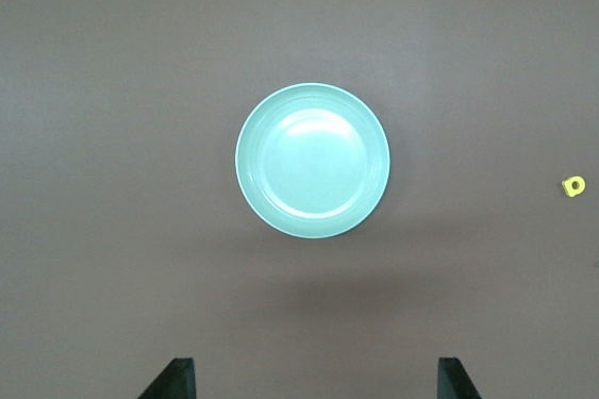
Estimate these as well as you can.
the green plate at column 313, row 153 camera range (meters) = 0.54
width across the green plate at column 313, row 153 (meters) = 0.20
